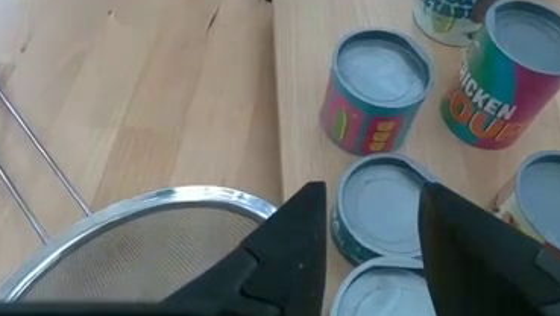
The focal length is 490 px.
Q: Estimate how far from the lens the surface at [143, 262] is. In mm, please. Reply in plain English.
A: The surface at [143, 262] sits 311 mm from the camera.
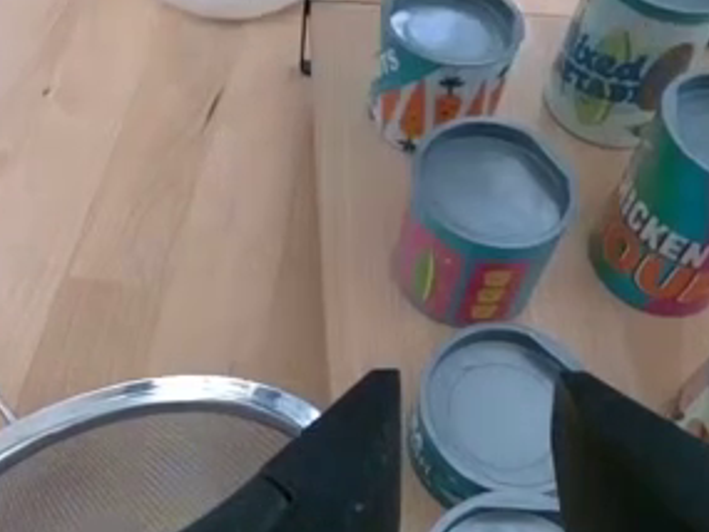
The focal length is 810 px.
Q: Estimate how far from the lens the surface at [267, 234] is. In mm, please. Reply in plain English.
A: The surface at [267, 234] sits 404 mm from the camera.
